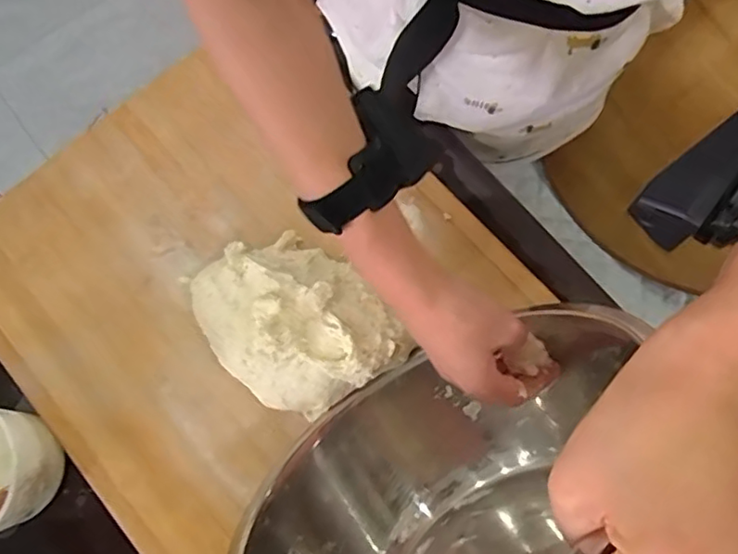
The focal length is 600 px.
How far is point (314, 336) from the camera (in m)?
0.487
